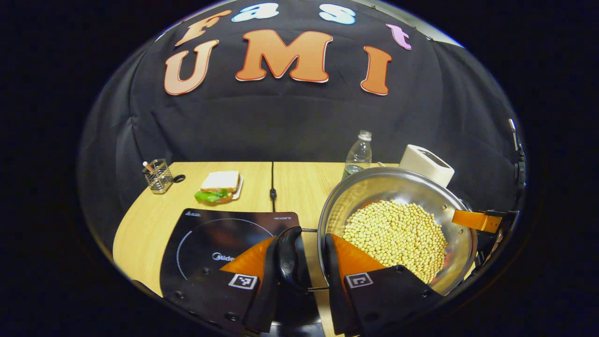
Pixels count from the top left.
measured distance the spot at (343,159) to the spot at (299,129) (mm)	289
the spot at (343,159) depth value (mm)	737
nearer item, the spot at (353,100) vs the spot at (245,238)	spot at (245,238)
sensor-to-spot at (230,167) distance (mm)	574
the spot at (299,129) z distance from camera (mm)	625
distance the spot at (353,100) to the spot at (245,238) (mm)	676
